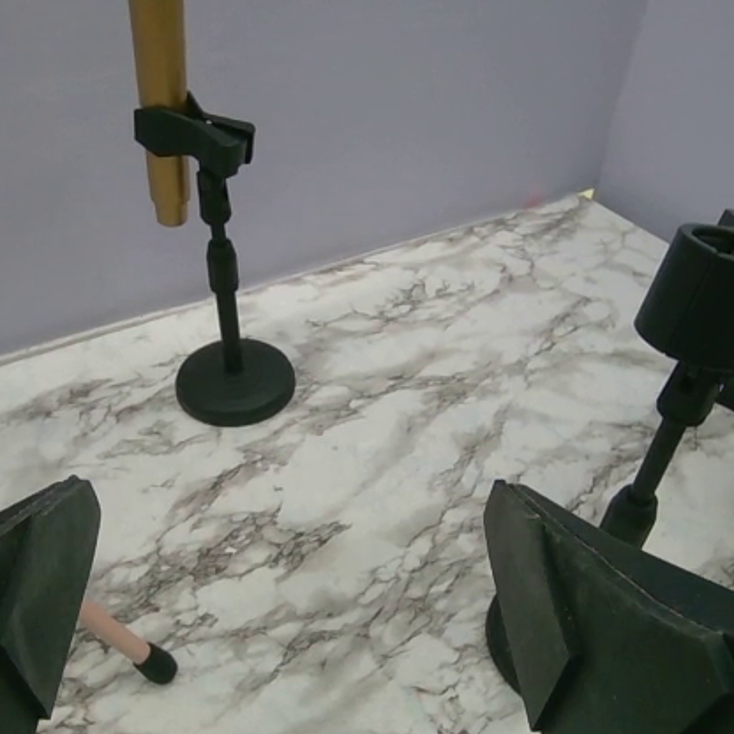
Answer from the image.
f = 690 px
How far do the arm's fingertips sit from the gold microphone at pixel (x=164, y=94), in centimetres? About 41.0 centimetres straight-line.
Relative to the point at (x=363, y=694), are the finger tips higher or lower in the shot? The finger tips are higher in the shot.
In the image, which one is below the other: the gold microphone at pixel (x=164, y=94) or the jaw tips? The jaw tips appear below the gold microphone at pixel (x=164, y=94) in the image.
